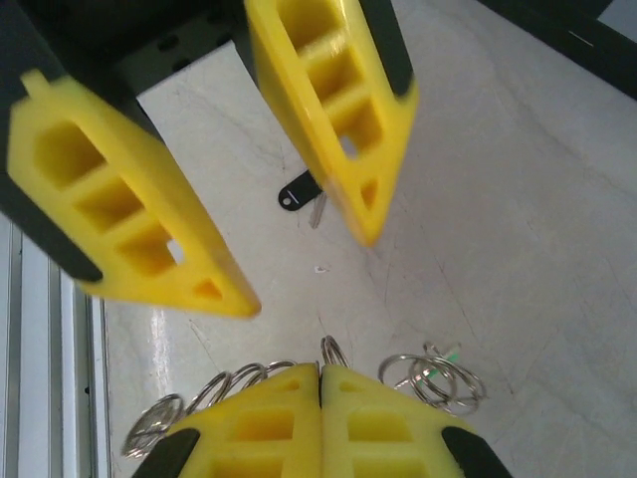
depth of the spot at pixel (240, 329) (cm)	28.5
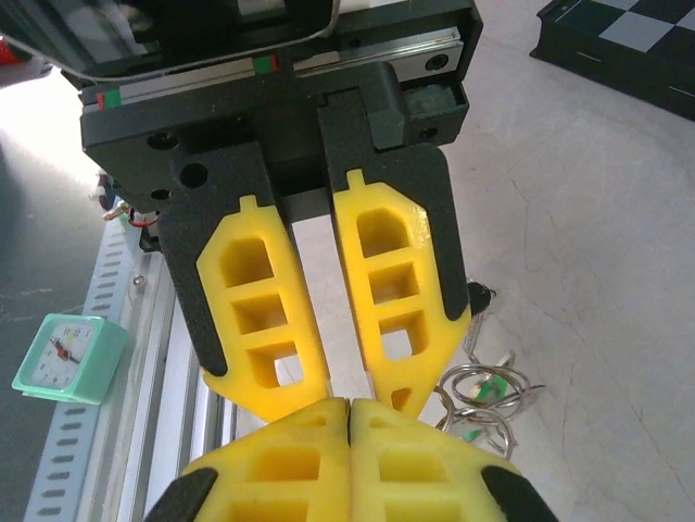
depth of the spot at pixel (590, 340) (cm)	27.6
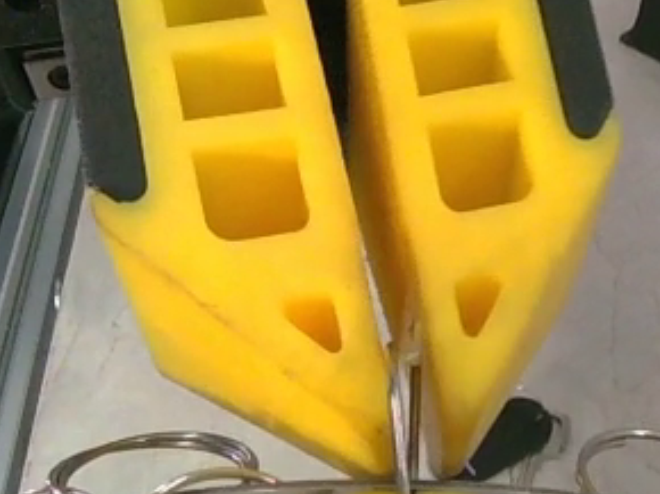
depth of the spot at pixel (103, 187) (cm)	9.1
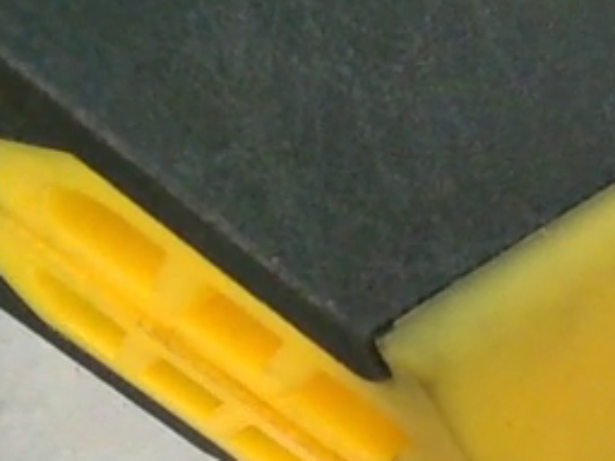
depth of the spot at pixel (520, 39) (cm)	7.3
